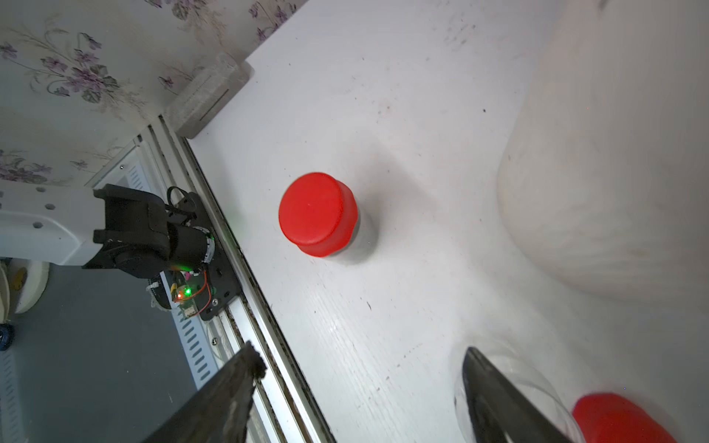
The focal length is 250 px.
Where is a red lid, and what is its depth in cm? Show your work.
Pixel: (318, 205)
Edges: (284, 194), (352, 234)
Size in pixels = √((352 - 284)² + (234 - 194)²) = 79 px
True size ≈ 7.1 cm
Distance from the camera = focal length · true size / size in pixels = 250 · 7.1 / 79 = 22.5 cm
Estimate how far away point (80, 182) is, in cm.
51.5
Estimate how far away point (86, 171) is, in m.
0.51
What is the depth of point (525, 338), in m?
0.26
